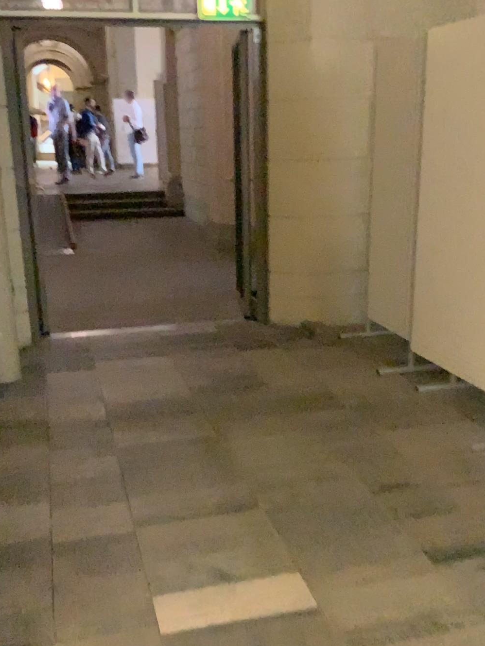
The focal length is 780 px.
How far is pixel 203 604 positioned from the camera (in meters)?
2.43

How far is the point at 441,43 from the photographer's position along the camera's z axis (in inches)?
160

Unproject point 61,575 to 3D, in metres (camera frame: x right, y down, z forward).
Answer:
(-0.61, 0.85, 2.61)

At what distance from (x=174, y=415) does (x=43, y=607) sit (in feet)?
5.60

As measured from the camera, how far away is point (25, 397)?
4406 mm

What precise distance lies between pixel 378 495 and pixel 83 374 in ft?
7.39

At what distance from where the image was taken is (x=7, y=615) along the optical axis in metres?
2.40

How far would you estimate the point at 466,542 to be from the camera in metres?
2.76

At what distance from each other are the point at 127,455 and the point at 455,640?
181cm

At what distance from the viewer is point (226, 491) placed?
320cm

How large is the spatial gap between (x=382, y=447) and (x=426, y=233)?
1.41 metres

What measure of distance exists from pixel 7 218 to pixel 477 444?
2.90m

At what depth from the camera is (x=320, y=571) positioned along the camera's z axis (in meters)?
2.60

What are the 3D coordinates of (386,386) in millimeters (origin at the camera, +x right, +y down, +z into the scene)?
(823, 362, 4434)

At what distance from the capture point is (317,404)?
418cm

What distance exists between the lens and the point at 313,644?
2.23 m

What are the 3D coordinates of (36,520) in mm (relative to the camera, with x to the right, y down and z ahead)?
(-795, 765, 2994)

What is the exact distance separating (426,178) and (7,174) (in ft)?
7.83
